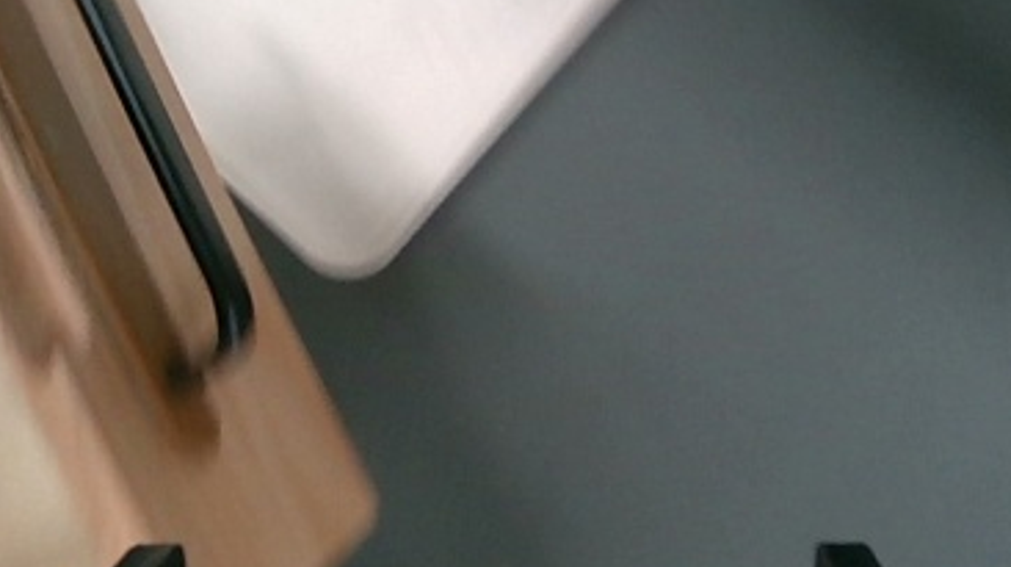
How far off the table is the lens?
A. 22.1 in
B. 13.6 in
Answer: A
